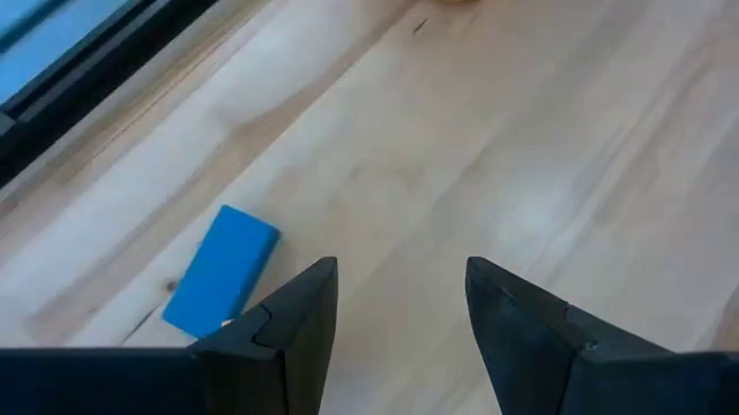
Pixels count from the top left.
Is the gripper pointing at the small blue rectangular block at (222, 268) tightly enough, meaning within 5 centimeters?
nope
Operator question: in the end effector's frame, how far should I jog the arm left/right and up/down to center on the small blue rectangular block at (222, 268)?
left: 8.1 centimeters, then down: 3.0 centimeters
